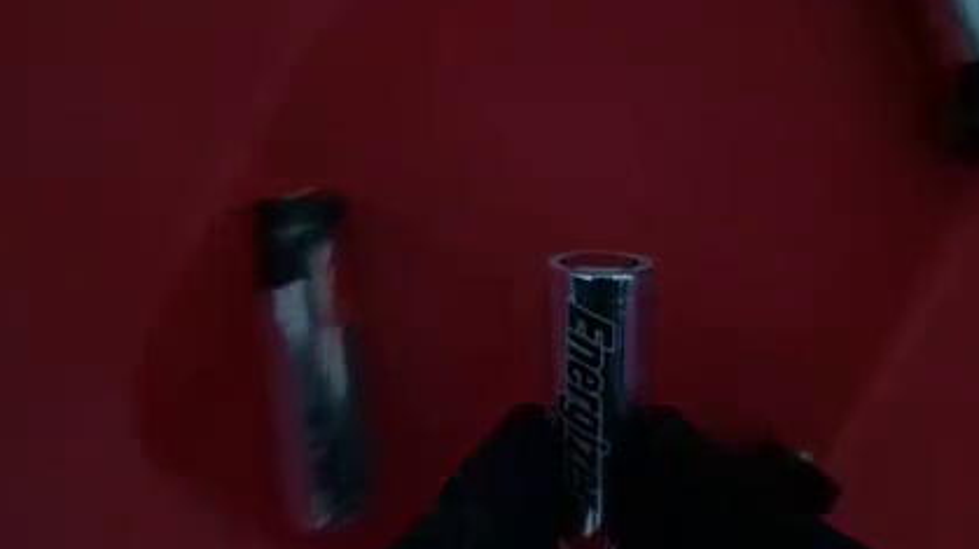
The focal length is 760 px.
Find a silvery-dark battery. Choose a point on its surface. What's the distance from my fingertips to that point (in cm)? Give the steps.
Where the fingertips would meet: pixel (595, 432), depth ≈ 10.9 cm
Silvery-dark battery: pixel (297, 302), depth ≈ 11.7 cm
Forward = object depth − fingertip depth = 11.7 − 10.9 = 0.8 cm
Right of the fingertips ≈ -4.5 cm
Down from the fingertips ≈ -1.9 cm
Total distance = √(forward² + right² + down²) = √(0.8² + (-4.5)² + (-1.9)²) = 4.9 cm
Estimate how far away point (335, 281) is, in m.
0.12
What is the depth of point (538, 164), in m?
0.12
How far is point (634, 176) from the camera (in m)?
0.12
